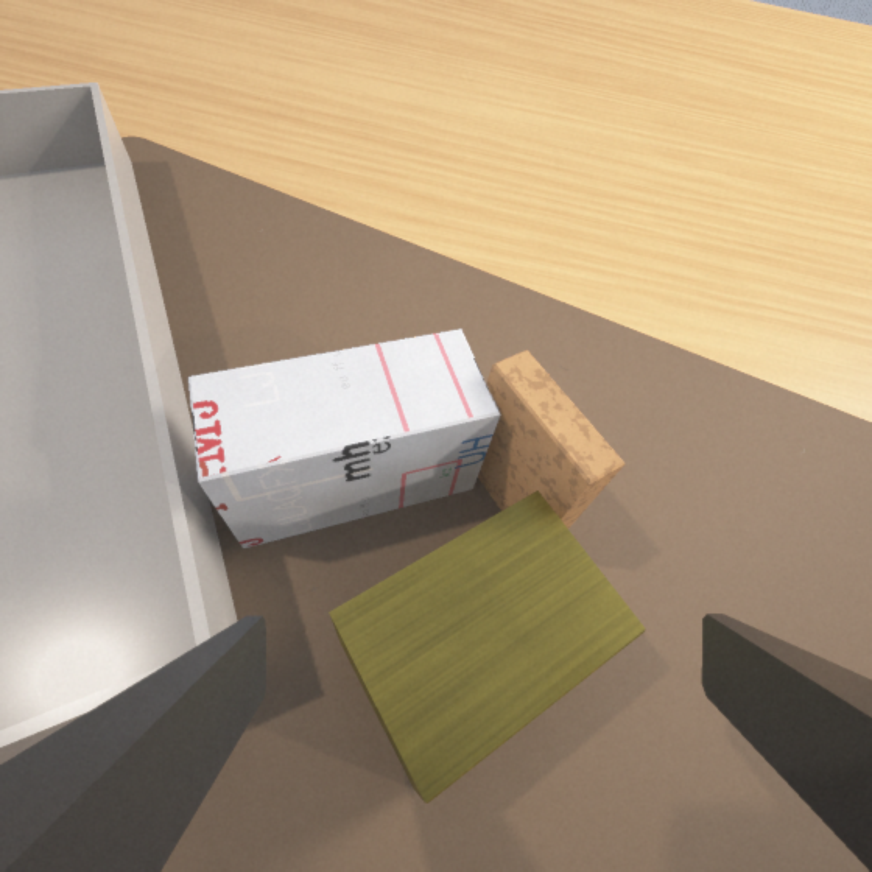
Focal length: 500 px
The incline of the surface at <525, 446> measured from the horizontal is 90°.
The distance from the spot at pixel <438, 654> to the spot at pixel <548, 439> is 7 centimetres.
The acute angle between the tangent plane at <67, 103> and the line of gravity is 0°.
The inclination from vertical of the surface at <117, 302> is 90°.
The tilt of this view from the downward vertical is 32°.
